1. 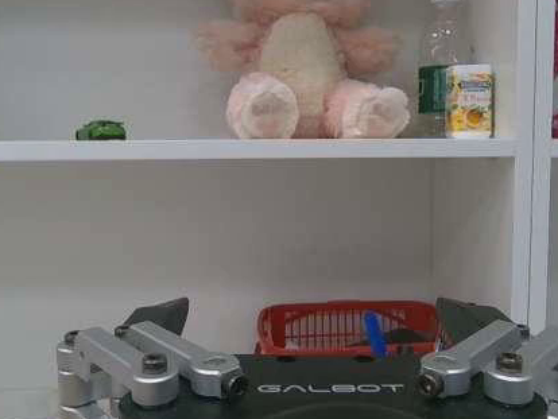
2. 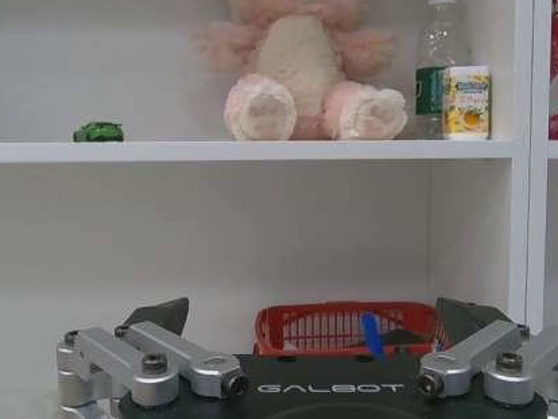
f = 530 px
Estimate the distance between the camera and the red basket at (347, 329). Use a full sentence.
Looking through the camera, the red basket at (347, 329) is about 774 mm away.
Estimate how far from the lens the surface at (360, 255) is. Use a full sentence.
The surface at (360, 255) appears at a camera distance of 778 mm.
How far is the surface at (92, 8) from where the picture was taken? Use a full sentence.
The distance between the lens and the surface at (92, 8) is 714 mm.
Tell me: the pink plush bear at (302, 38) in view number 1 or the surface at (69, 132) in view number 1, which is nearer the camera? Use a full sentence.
Measured from the camera, the closer of the pink plush bear at (302, 38) in view number 1 and the surface at (69, 132) in view number 1 is the pink plush bear at (302, 38) in view number 1.
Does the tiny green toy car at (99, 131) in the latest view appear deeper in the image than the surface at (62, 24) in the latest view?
no
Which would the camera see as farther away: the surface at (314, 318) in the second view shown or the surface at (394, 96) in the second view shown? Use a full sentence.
Of the surface at (314, 318) in the second view shown and the surface at (394, 96) in the second view shown, the one farther from the camera is the surface at (314, 318) in the second view shown.
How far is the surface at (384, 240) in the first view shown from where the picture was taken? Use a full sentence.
The camera's distance to the surface at (384, 240) in the first view shown comes out to 776 mm.
